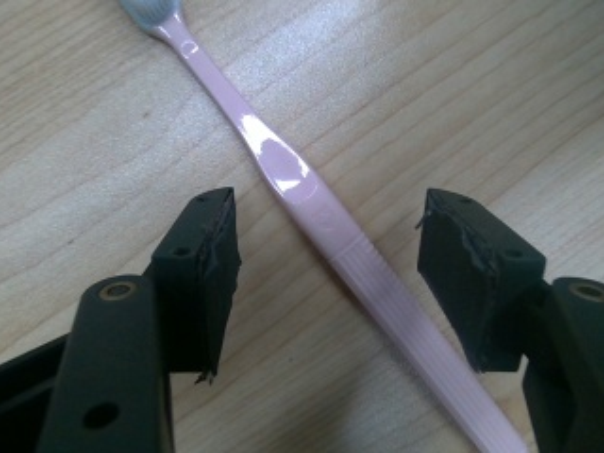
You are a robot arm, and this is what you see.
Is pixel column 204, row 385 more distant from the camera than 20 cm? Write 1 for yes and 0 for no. 0
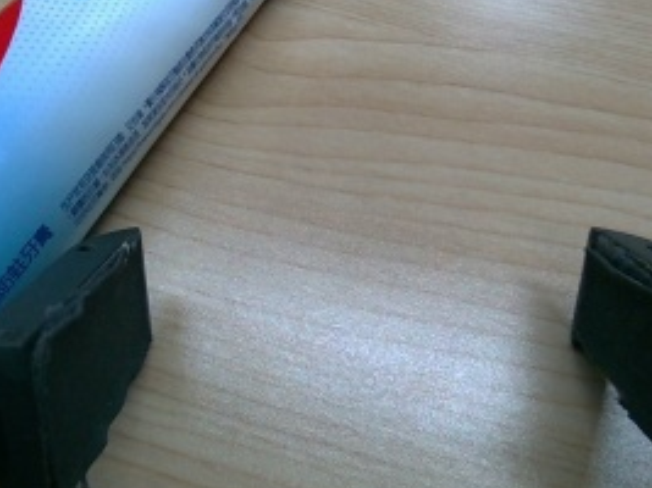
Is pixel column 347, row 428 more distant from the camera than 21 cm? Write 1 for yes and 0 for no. 0
